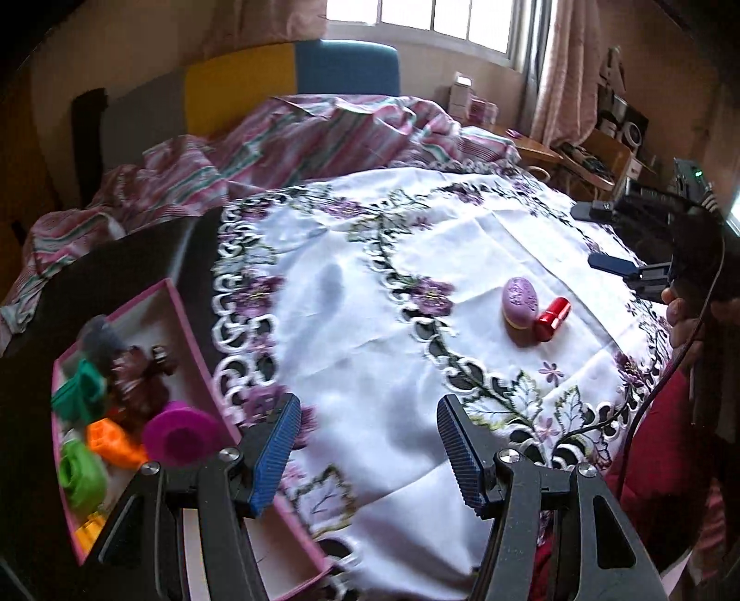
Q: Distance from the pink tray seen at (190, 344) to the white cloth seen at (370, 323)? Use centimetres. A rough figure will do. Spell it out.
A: sixteen centimetres
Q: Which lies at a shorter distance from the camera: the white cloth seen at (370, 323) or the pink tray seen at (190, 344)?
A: the pink tray
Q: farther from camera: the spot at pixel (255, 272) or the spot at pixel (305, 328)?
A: the spot at pixel (255, 272)
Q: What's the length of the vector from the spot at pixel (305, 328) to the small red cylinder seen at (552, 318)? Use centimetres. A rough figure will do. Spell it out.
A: twenty-five centimetres
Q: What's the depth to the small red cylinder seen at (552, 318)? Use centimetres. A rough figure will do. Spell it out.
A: twenty-five centimetres
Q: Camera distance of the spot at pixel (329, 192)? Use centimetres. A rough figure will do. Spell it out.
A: forty-three centimetres
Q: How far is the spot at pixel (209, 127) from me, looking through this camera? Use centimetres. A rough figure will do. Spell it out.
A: sixty-five centimetres
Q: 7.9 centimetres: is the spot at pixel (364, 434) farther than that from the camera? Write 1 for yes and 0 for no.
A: 1
